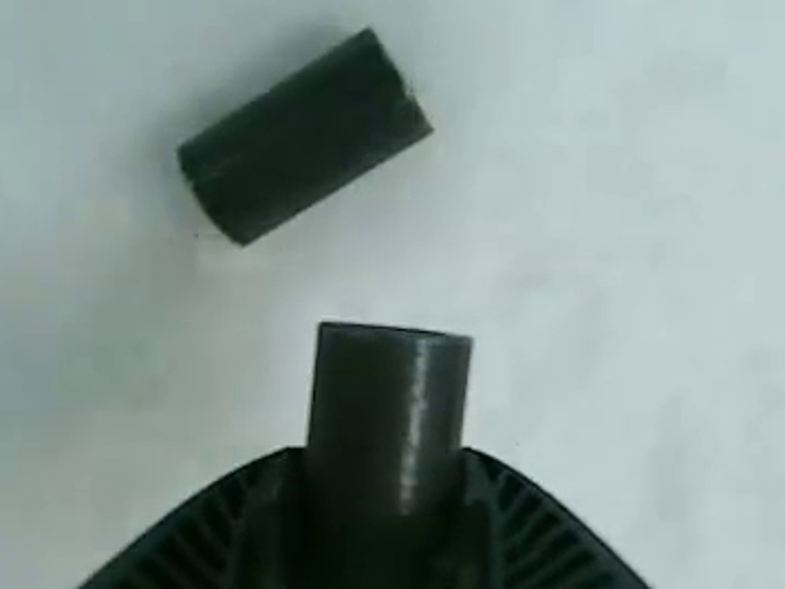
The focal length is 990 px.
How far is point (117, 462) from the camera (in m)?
0.160
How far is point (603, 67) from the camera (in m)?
0.145
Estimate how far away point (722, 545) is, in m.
0.165
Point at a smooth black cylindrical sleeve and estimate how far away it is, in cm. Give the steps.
Location: (391, 393)
Opposite edges: (305, 472), (456, 494)
Apparent size = sqrt((456 - 305)^2 + (494 - 472)^2) = 153 px
True size ≈ 1.9 cm
Depth = focal length * true size / apparent size = 990 * 1.9 / 153 = 12.3 cm
